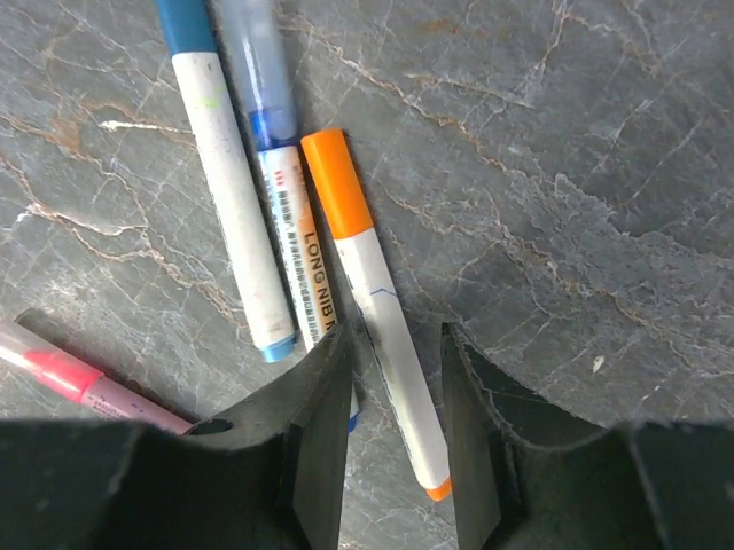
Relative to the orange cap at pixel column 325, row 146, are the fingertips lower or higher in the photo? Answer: Lower.
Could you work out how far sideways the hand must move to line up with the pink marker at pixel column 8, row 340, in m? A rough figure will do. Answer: 0.13 meters to the left.
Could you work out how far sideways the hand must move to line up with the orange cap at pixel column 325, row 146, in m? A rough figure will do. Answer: 0.02 meters to the left.
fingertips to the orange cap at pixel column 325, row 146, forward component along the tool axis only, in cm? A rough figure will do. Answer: 3 centimeters.
